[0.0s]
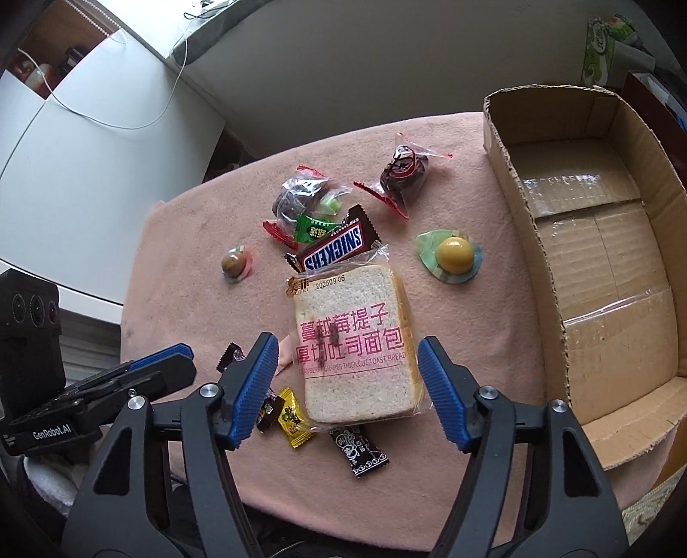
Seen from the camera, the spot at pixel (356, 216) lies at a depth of 21cm.
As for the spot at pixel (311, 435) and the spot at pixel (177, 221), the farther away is the spot at pixel (177, 221).
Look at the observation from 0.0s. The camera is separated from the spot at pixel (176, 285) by 32cm.
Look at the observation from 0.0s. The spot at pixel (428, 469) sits 15cm from the camera.
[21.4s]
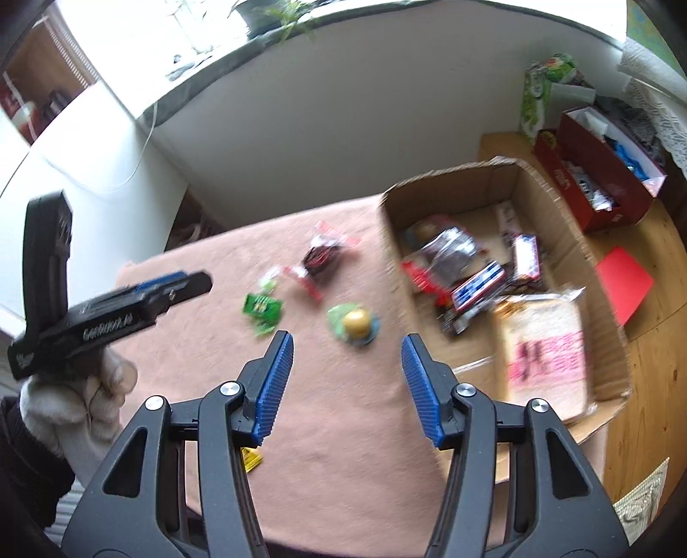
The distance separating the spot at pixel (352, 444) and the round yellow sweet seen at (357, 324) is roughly 12cm.
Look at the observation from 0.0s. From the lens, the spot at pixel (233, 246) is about 29cm away.
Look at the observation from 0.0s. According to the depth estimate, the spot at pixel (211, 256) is 30cm from the camera.
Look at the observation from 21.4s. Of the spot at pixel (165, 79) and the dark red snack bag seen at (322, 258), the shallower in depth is the dark red snack bag seen at (322, 258).
